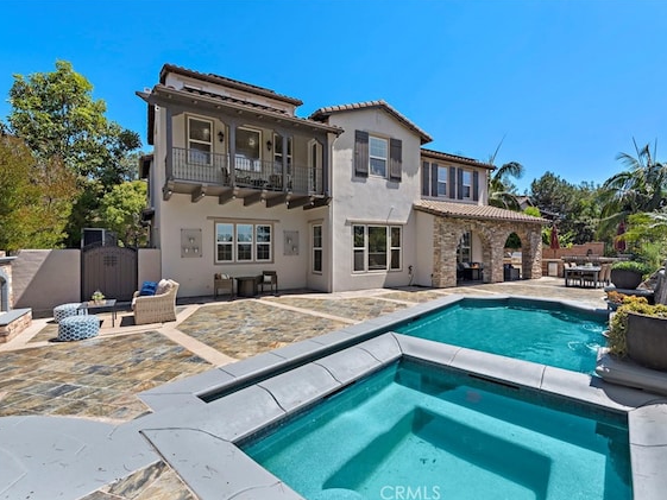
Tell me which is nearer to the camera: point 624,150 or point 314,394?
point 314,394

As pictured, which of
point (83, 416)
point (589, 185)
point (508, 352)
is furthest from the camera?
point (589, 185)

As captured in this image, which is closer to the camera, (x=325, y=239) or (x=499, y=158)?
(x=325, y=239)

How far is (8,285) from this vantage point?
772cm

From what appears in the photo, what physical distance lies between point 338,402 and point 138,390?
2878 millimetres

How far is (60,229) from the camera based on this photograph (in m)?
12.0

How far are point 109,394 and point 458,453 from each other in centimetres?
455

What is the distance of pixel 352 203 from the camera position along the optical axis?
14.1m

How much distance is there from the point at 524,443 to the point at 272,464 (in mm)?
3096

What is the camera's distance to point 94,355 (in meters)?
5.88

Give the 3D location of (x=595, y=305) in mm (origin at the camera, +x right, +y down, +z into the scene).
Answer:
(8493, 1814, 10496)

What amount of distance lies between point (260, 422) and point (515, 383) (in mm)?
3913

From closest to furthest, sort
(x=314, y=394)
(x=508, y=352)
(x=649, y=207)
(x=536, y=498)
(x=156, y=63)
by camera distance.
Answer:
(x=536, y=498), (x=314, y=394), (x=508, y=352), (x=156, y=63), (x=649, y=207)

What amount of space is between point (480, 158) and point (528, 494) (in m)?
32.0

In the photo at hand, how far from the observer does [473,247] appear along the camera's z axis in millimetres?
20193

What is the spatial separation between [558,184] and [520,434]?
49231 millimetres

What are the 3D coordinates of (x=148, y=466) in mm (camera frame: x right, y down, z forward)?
(-1678, 1956, 2897)

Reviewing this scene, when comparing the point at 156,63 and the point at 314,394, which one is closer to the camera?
the point at 314,394

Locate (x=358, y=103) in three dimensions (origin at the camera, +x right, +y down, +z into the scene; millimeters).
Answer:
(1082, -6373, 14014)

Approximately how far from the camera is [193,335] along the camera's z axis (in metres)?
7.24

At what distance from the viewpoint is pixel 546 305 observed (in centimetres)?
1119

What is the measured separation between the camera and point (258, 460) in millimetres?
3636

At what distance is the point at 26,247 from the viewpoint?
1028 cm
